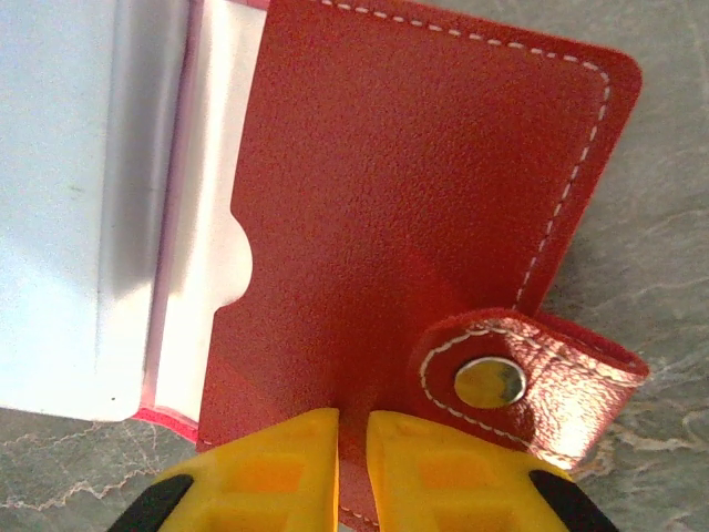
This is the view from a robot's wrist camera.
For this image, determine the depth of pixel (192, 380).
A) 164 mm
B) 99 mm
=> B) 99 mm
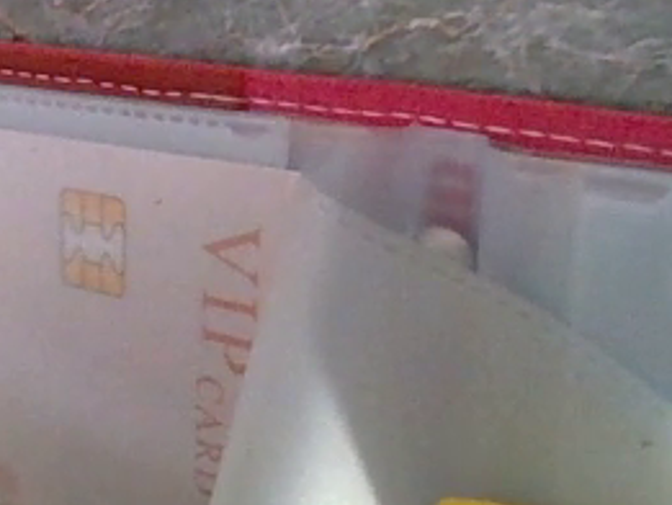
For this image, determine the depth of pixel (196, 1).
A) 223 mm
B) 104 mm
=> B) 104 mm
